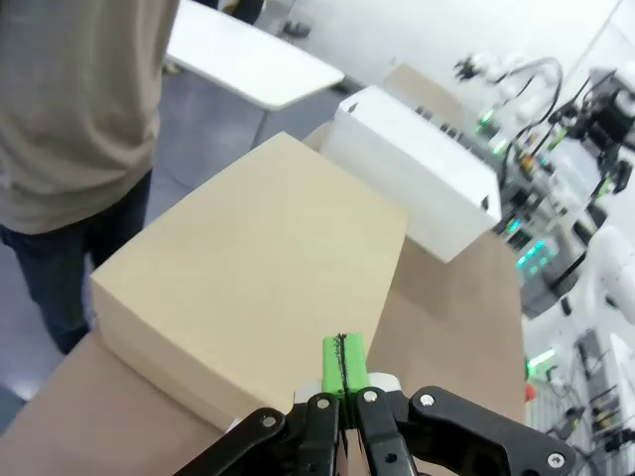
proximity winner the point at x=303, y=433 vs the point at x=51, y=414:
the point at x=303, y=433
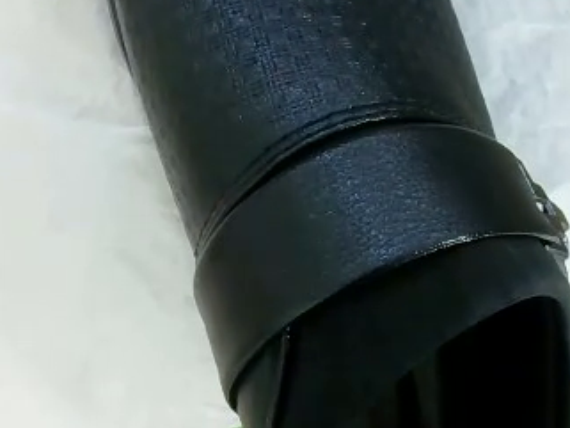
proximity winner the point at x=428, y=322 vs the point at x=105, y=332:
the point at x=428, y=322
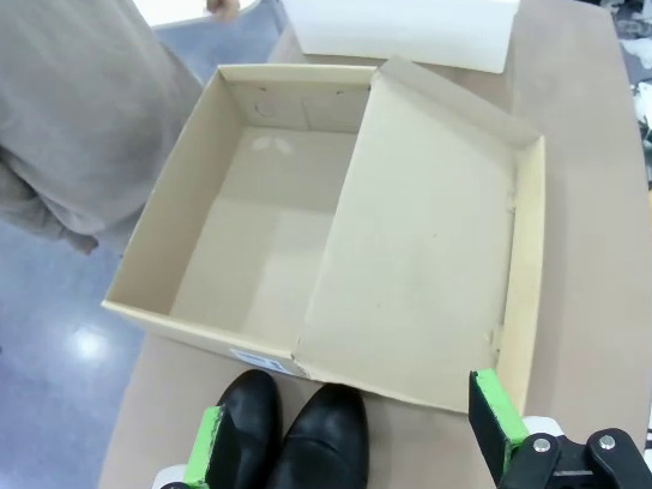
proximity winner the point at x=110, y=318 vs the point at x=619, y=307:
the point at x=619, y=307
